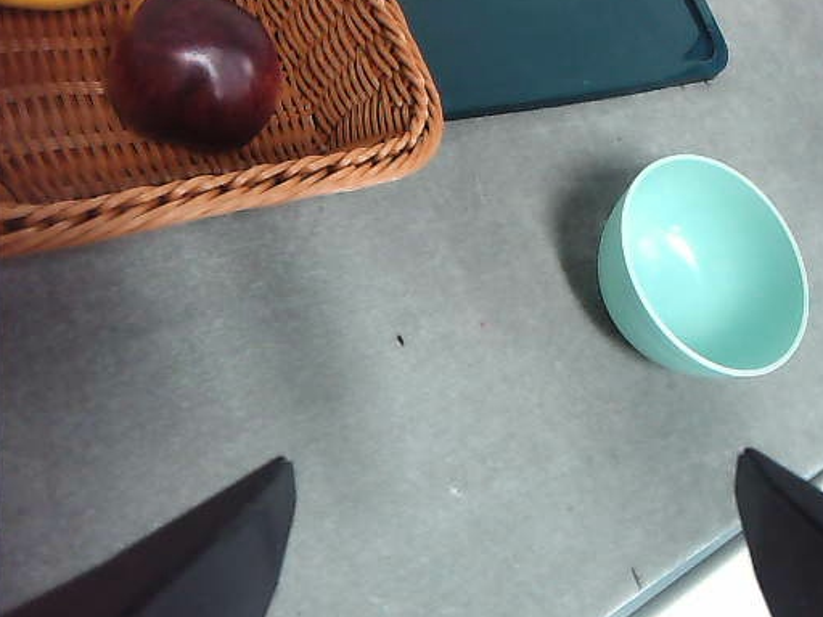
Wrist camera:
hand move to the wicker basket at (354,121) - 7.5 cm left; 3.1 cm up; 23.0 cm forward.
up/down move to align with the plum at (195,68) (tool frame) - 5.6 cm up.
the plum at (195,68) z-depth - 26.2 cm.
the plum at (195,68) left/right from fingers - 11.6 cm left.
